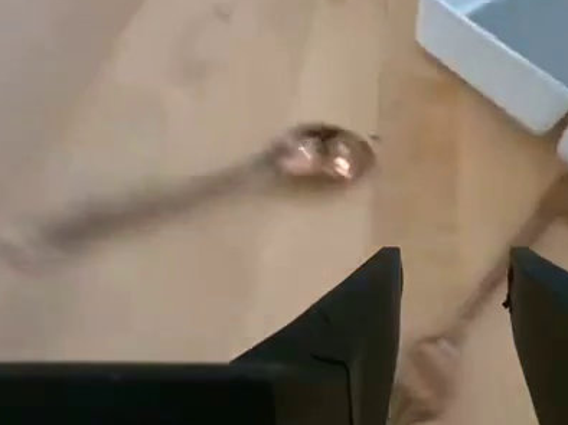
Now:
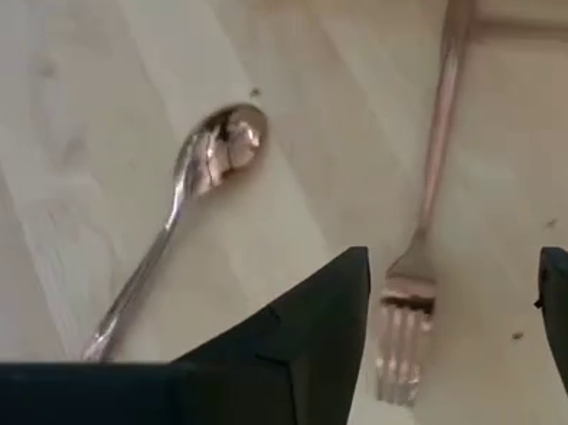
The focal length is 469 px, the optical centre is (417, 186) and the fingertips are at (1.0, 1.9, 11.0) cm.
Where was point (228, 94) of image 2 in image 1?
[352, 123]
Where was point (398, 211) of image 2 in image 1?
[445, 298]
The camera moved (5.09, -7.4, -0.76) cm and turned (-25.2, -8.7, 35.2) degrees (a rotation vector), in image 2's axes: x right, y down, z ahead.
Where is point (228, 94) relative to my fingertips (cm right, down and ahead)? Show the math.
In image 1: (352, 123)
Lens distortion: small
Without the rotation = (352, 123) rotated by (25.2, 8.7, -35.2) degrees = (321, -61)
Parallax in y = -61 − 94 = -155 px
Pixels from centre = -61 − 186 = -247 px
Depth = (focal length × move down − pixels from centre × move ahead) / parallax = (469 × (-7.4) − (-247) × (-0.76)) / (-155) = (-3470.6 − 187.72) / (-155) = -3658.32 / (-155) = 23.6 cm
Right of the camera = (x − centre x) × depth / focal length = (228 − 417) × 23.6 / 469 = -9.5 cm
Down from the camera = (y − centre y) × depth / focal length = (94 − 186) × 23.6 / 469 = -4.6 cm
From the fingertips = (right, down, depth) − fingertips = (-9.5, -4.6, 23.6) − (1.0, 1.9, 11.0) = (-10.5, -6.5, 12.6) cm
Between the fingers? no
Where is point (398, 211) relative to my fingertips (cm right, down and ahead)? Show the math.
In image 1: (445, 298)
Lens distortion: small
Without the rotation = (445, 298) rotated by (25.2, 8.7, -35.2) degrees = (513, 41)
Parallax in y = 41 − 211 = -170 px
Pixels from centre = 41 − 186 = -145 px
Depth = (focal length × move down − pixels from centre × move ahead) / parallax = (469 × (-7.4) − (-145) × (-0.76)) / (-170) = (-3470.6 − 110.2) / (-170) = -3580.8 / (-170) = 21.1 cm
Right of the camera = (x − centre x) × depth / focal length = (398 − 417) × 21.1 / 469 = -0.9 cm
Down from the camera = (y − centre y) × depth / focal length = (211 − 186) × 21.1 / 469 = 1.1 cm
From the fingertips = (right, down, depth) − fingertips = (-0.9, 1.1, 21.1) − (1.0, 1.9, 11.0) = (-1.9, -0.8, 10.1) cm
Between the fingers? no
